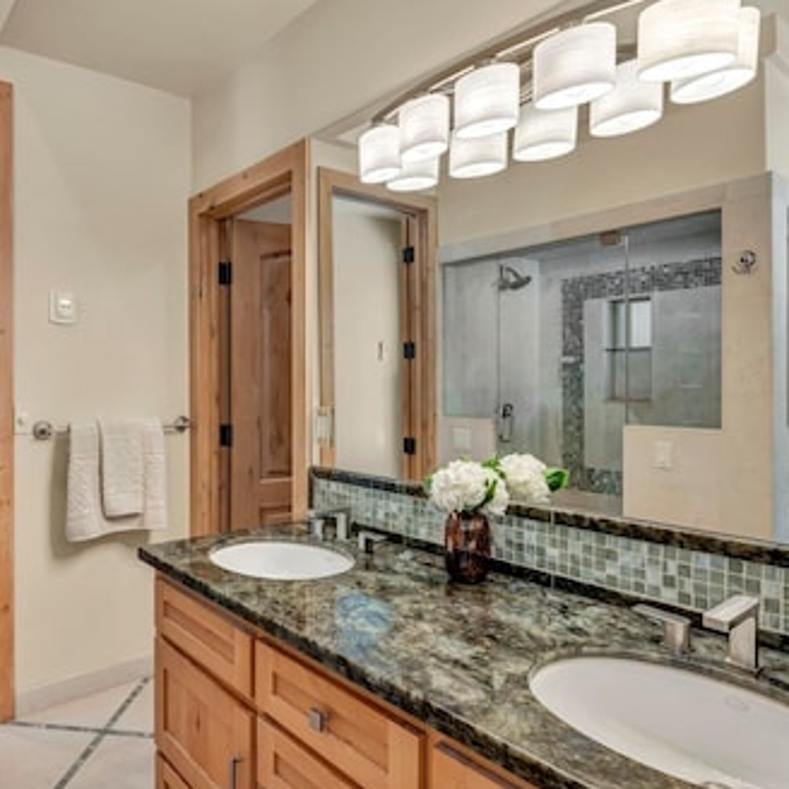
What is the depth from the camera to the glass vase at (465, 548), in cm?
147.8
